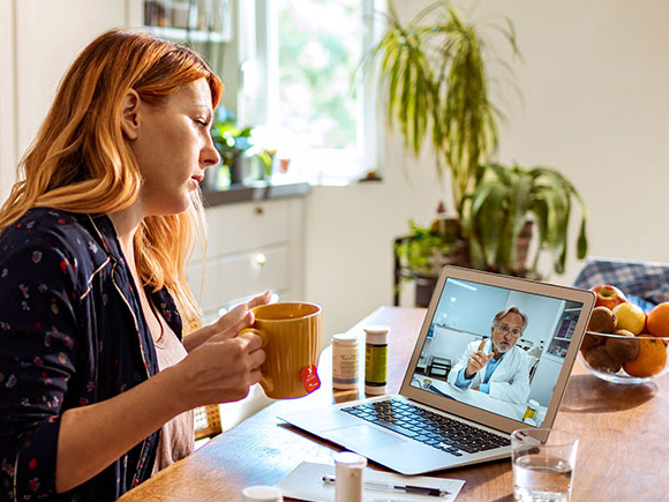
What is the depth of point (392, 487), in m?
1.11
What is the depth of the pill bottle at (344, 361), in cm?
158.0
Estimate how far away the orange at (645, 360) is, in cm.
155.7
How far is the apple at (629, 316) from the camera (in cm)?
158.7
